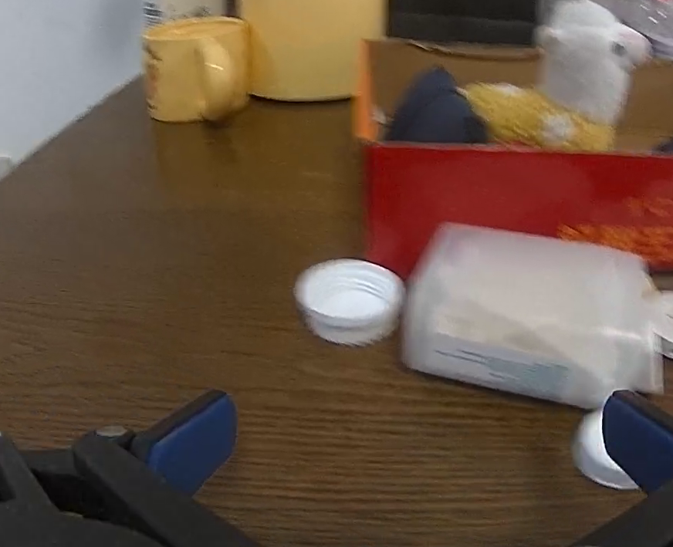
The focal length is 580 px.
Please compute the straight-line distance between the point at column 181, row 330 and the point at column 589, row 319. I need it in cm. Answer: 17 centimetres
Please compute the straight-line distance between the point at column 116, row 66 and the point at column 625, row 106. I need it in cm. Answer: 68 centimetres
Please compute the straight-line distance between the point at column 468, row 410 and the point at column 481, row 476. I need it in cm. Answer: 3 centimetres
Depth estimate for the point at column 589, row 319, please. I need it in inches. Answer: 7 inches
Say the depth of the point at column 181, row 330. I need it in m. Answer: 0.25 metres
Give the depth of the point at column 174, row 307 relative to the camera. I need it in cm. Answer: 26 centimetres
